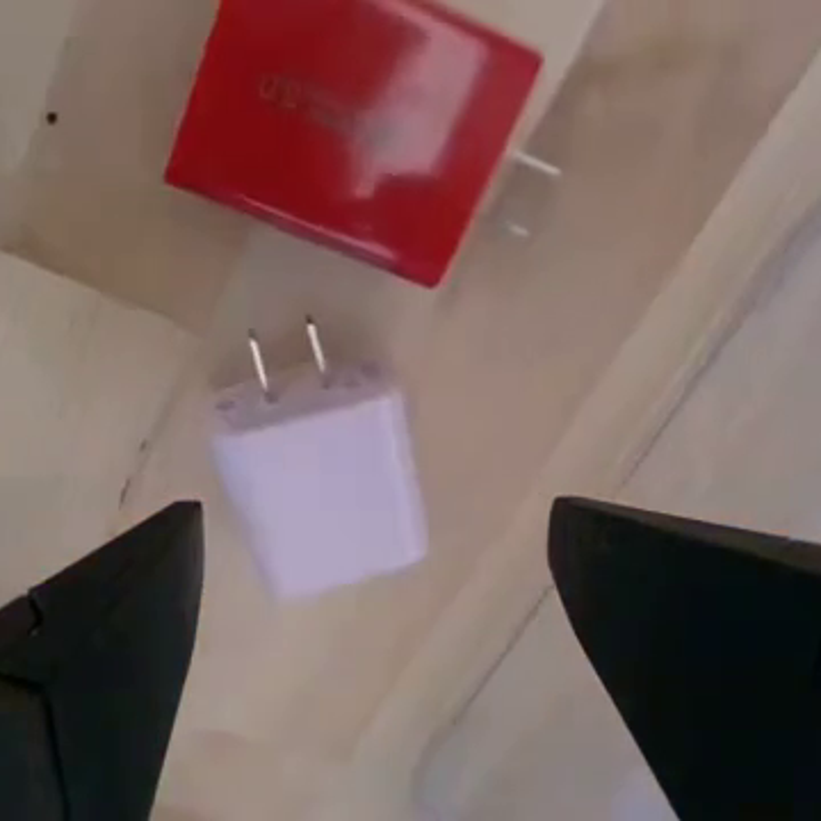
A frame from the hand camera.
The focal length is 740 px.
- With depth held fixed, what translation aligns the gripper with the red charger at column 356, row 99?
- Left: 4 millimetres, then up: 61 millimetres.
- The red charger at column 356, row 99 — how far ahead of the fingertips along the approach axis?
- Approximately 40 millimetres.
